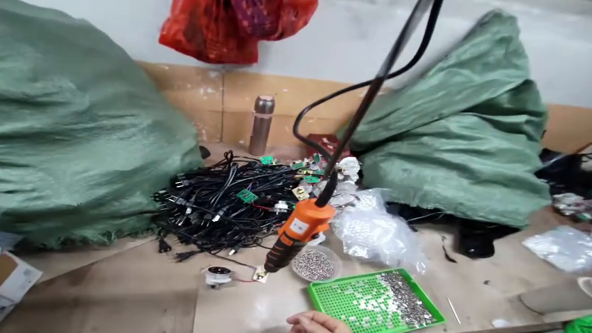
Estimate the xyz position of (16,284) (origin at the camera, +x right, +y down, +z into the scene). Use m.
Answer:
(-0.510, 0.279, 0.312)

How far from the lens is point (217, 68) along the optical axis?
80.1 centimetres

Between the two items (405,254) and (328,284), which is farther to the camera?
(405,254)

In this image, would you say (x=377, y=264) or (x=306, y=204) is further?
(x=377, y=264)

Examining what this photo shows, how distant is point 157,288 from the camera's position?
15.24 inches

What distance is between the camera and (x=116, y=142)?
0.43m

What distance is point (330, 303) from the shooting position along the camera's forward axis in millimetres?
443

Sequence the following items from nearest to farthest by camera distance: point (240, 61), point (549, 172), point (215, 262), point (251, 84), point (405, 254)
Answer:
point (215, 262)
point (405, 254)
point (240, 61)
point (251, 84)
point (549, 172)

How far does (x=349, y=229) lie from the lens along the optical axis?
1.854ft

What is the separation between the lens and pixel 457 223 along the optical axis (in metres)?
0.78

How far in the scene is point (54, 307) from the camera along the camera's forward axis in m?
0.31

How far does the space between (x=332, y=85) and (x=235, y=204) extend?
2.278 feet

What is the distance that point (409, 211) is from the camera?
785 mm

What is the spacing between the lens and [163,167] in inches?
19.86

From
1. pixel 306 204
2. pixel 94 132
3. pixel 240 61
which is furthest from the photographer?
pixel 240 61

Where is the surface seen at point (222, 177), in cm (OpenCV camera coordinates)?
(-18.1, 3.8, 56.5)

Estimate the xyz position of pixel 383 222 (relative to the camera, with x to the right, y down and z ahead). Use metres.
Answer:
(0.209, 0.184, 0.585)

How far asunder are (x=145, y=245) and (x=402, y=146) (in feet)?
2.63

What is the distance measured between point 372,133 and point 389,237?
0.44m

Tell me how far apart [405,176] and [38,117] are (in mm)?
812

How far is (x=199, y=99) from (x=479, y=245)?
3.458 feet

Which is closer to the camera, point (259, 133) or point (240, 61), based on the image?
point (240, 61)

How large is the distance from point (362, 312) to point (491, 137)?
2.283ft
